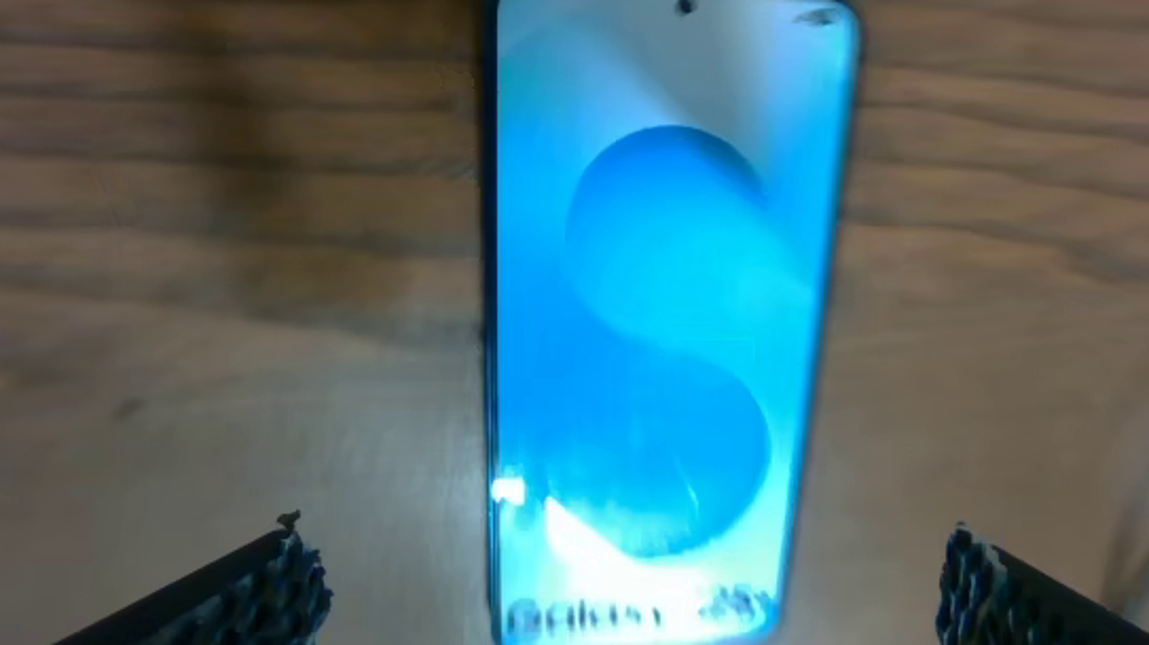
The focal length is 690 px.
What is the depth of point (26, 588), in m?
0.145
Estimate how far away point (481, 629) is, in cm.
17.1
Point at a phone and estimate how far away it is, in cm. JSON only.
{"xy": [667, 106], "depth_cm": 13.2}
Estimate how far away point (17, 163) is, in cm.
12.2
